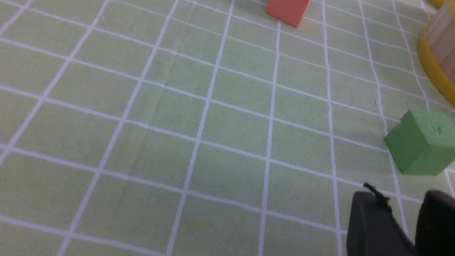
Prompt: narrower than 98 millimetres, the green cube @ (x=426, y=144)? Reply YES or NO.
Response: YES.

